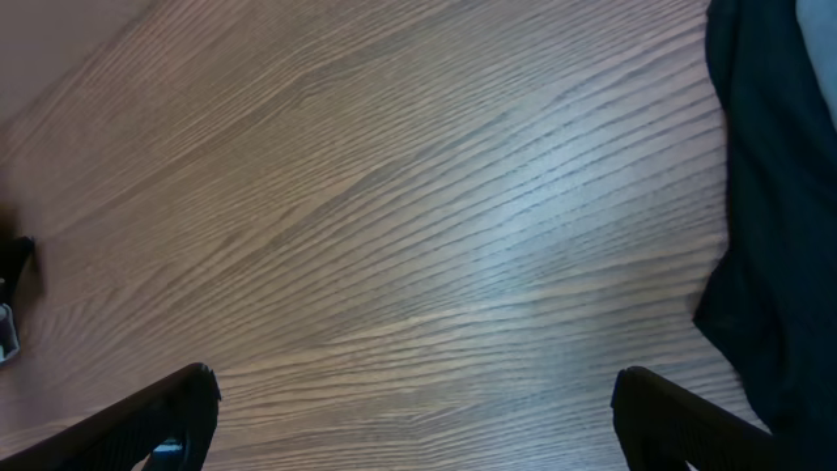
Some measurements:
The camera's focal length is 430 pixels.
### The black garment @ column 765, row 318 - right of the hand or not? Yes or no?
Yes.

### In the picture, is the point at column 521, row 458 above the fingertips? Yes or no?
No.

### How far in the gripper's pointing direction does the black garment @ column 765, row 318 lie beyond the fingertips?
Around 0.121 metres to go.

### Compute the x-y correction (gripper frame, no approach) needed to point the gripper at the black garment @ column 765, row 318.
It's 0.193 metres to the right and 0.067 metres down in the gripper's frame.

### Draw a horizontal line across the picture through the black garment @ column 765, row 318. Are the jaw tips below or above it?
The jaw tips appear below the black garment @ column 765, row 318 in the picture.

